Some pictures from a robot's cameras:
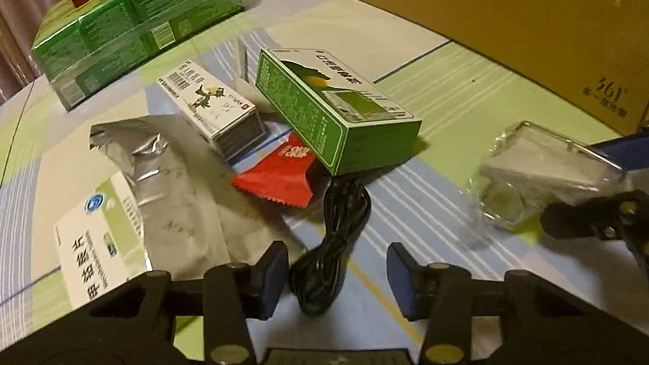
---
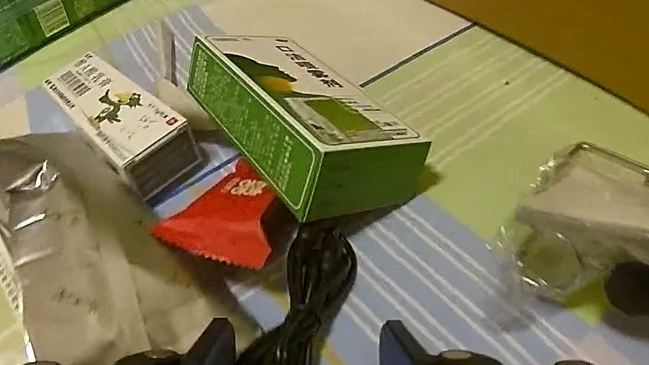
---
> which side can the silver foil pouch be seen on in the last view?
left
